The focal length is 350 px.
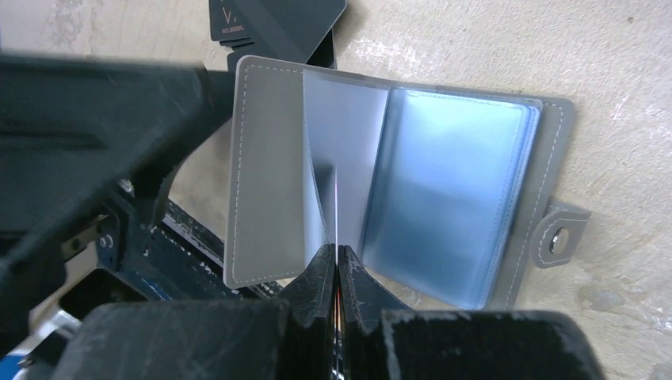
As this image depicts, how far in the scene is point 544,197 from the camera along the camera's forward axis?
146 mm

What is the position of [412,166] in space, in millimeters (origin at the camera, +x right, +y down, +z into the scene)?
(32, -13, 159)

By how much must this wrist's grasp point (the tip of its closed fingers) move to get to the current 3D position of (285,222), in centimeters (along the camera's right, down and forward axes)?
(-2.5, -1.3, 1.8)

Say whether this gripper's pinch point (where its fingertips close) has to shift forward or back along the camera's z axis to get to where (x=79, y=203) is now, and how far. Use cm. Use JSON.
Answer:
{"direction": "back", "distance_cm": 4.1}

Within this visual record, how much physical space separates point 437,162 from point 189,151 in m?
0.145

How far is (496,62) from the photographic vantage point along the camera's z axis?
15.1 cm

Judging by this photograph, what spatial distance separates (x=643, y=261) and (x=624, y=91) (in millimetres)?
68

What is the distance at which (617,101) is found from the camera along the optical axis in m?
0.131

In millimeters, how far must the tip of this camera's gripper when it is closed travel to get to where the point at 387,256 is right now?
36

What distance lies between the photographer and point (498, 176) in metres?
0.142

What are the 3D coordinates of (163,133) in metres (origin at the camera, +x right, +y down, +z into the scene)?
(-0.055, -0.019, 0.105)

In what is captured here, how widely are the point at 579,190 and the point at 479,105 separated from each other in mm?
55

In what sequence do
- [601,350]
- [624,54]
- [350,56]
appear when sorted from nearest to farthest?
1. [624,54]
2. [601,350]
3. [350,56]

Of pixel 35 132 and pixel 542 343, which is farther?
pixel 35 132

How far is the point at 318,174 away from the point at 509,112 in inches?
3.32

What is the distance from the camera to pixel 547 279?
0.507 ft

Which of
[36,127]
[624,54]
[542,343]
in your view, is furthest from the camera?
[624,54]

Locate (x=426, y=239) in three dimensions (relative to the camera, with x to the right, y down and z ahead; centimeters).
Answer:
(3.9, 2.1, 16.1)

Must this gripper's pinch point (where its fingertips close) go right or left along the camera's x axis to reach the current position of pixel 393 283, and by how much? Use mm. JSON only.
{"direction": "right", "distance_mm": 30}

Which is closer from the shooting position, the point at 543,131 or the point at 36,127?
the point at 36,127

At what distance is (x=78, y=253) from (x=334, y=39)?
0.583ft

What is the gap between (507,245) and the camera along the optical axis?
0.505 feet

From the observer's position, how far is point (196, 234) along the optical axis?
29.0cm

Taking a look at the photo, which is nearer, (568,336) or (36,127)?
(568,336)

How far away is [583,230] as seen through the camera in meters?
0.144

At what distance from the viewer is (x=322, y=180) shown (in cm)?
15.9
